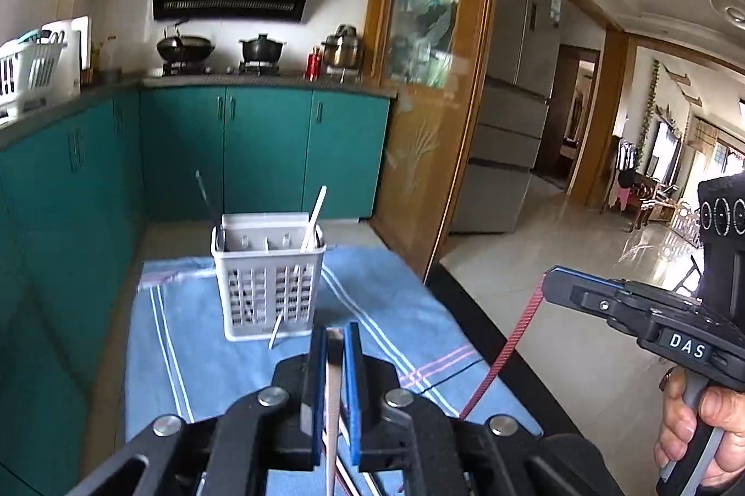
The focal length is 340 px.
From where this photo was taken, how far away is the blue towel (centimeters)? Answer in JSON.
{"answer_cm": 42.5}
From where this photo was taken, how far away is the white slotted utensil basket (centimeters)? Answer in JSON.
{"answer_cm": 42.6}
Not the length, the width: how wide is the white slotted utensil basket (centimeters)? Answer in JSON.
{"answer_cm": 13.5}
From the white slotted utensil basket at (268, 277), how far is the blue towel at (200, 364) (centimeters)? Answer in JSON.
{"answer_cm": 16.1}
